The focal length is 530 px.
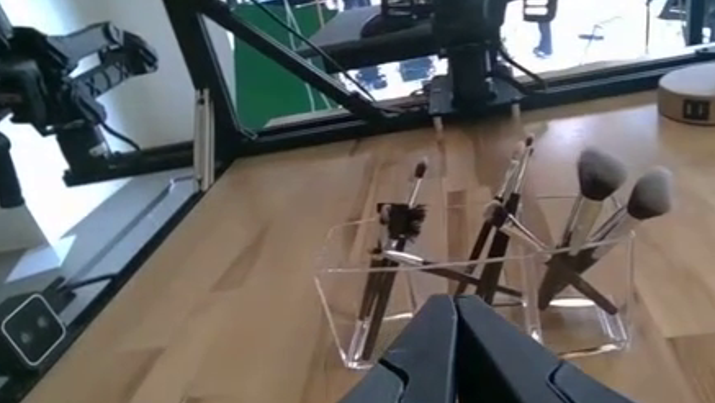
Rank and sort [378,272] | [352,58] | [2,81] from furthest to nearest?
[352,58] → [2,81] → [378,272]

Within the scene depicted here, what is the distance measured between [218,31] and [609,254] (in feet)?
1.967

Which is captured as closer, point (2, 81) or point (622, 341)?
point (622, 341)

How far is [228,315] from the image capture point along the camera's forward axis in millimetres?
440

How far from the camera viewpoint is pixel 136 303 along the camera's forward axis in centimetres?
49.3

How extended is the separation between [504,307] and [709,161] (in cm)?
28.0

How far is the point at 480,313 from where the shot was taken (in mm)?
92

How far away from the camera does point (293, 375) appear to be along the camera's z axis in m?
0.355

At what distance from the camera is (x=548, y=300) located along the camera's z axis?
1.111 feet

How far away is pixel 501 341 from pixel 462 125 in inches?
25.98

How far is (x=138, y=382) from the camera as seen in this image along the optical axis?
390 mm

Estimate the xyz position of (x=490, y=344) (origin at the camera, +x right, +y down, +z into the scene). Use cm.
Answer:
(2.0, 2.2, 7.9)

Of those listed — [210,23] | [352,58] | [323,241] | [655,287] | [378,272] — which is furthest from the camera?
[352,58]

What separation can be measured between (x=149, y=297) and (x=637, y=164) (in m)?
0.481

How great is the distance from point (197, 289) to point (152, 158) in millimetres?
381

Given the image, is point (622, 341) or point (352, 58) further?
point (352, 58)

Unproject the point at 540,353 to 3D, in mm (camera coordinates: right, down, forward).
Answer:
(27, 22, 75)

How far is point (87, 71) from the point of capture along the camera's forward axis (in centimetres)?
75.1

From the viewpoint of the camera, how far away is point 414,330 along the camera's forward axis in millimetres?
86

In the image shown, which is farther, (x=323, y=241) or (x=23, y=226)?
(x=23, y=226)

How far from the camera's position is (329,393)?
1.090ft

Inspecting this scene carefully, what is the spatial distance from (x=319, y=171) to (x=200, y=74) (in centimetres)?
22.0

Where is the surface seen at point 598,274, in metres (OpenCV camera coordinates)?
(0.175, 0.053, 0.368)
